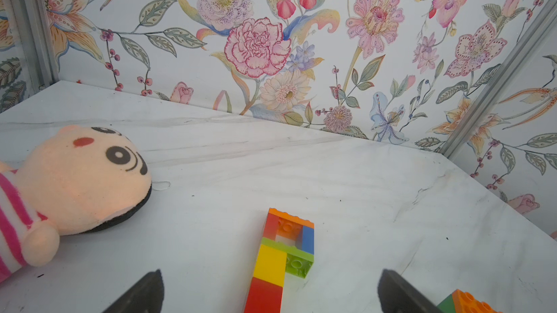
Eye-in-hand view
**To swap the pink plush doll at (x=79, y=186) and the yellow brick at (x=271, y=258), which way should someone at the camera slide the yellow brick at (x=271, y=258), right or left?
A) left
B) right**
A)

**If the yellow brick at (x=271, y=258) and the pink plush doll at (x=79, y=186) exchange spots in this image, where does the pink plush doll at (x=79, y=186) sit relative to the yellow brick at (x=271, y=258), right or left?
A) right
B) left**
A)

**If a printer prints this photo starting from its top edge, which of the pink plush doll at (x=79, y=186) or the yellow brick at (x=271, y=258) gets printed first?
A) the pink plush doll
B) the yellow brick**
A)

